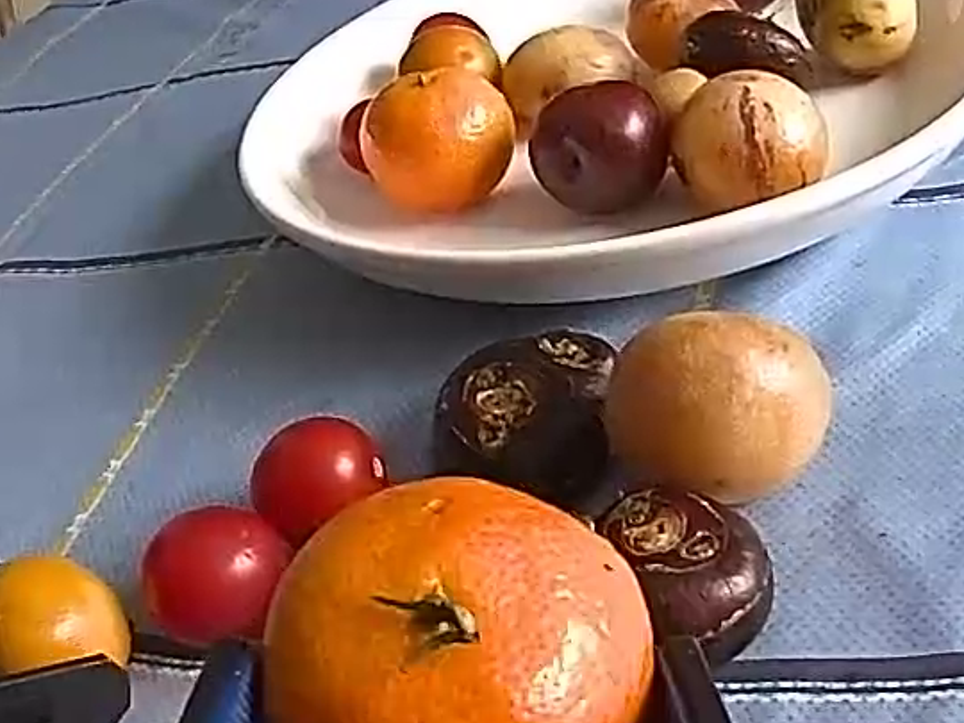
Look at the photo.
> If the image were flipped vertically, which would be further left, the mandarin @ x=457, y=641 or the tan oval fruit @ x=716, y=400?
the mandarin
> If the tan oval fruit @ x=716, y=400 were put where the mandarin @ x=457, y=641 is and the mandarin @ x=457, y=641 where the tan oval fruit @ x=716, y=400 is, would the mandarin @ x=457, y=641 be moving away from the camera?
yes
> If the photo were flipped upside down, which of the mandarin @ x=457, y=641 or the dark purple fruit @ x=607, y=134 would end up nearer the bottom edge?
the dark purple fruit
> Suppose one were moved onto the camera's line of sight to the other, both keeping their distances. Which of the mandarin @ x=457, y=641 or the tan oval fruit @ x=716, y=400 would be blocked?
the tan oval fruit
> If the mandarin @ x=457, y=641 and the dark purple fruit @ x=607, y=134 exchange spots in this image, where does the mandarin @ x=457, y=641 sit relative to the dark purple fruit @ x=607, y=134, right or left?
right
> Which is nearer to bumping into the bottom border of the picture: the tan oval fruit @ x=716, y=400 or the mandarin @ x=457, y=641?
the mandarin
